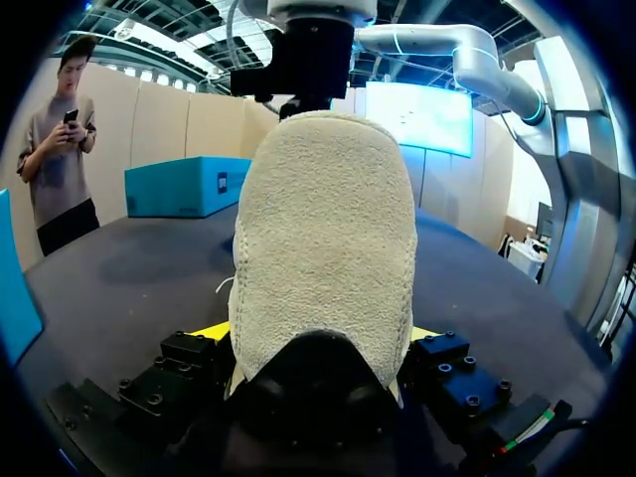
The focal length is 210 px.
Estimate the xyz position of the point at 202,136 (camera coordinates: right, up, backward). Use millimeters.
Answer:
(-1400, 1310, -2064)

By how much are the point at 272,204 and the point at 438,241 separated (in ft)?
1.28

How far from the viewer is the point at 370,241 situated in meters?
0.07

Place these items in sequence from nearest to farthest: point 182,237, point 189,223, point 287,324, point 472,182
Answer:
point 287,324
point 182,237
point 189,223
point 472,182

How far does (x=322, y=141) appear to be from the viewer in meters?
0.07

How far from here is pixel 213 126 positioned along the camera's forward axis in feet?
6.93

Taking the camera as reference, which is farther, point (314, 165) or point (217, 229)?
point (217, 229)

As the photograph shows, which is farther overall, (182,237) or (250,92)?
(182,237)

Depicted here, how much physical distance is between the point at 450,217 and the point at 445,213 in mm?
84

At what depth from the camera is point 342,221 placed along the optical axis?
0.07m

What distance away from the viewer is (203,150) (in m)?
2.15

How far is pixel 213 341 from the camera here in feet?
0.23

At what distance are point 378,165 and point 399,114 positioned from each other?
6.730ft

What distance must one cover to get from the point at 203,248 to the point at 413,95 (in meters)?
2.11

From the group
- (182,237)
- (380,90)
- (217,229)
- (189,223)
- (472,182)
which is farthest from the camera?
(472,182)

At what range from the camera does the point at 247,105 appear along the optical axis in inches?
90.18

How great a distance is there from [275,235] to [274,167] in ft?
0.07

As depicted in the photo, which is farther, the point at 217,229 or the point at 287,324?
the point at 217,229

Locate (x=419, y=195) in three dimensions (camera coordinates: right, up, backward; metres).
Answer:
(1.135, 0.527, -2.067)

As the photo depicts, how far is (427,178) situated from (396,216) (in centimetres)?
234.5

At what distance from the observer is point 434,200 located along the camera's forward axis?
6.638 ft

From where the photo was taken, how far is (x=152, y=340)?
0.11 meters

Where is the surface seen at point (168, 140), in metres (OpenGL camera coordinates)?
(-1.649, 1.146, -1.707)
